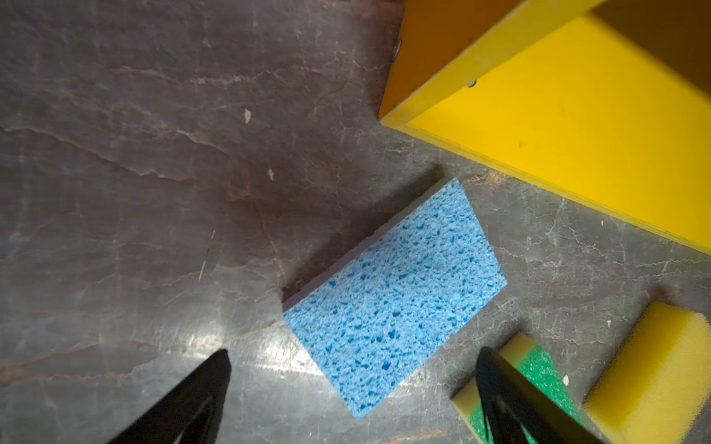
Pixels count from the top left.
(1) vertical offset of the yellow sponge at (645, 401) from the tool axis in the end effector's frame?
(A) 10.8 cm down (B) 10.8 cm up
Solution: (A)
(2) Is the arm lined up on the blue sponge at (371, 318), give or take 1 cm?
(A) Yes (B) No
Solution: (B)
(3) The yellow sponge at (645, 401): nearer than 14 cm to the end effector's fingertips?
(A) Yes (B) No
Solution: (B)
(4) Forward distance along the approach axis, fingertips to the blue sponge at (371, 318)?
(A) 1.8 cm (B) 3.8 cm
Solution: (B)
